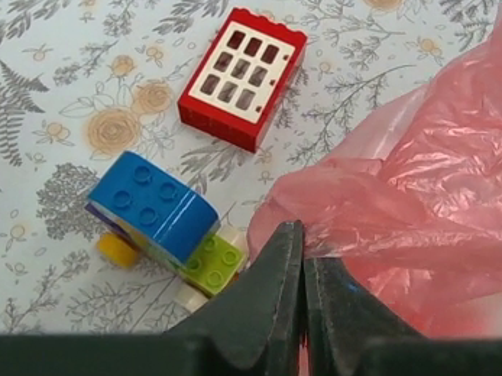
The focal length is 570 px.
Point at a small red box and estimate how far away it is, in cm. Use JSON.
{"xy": [230, 99], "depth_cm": 41.6}
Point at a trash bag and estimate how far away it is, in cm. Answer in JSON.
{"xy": [488, 252], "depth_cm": 17.0}
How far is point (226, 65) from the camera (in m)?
0.426
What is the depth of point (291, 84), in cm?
46.3
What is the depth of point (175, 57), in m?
0.461
